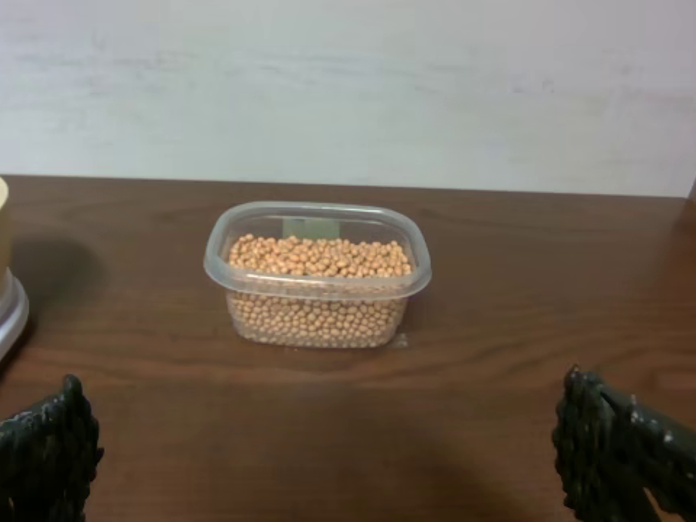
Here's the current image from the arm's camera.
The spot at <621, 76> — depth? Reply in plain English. The z-distance from the camera to the spot at <621, 76> is 56.8 centimetres.
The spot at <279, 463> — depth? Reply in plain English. The z-distance from the camera to the spot at <279, 463> is 26.7 centimetres.
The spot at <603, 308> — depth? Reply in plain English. The z-distance from the camera to the spot at <603, 308> is 42.9 centimetres.
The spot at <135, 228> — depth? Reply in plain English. The z-distance from the camera to the spot at <135, 228> is 47.9 centimetres.
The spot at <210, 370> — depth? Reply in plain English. The z-distance from the camera to the spot at <210, 370> is 32.3 centimetres.
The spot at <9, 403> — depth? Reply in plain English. The z-distance from the camera to the spot at <9, 403> is 28.2 centimetres.
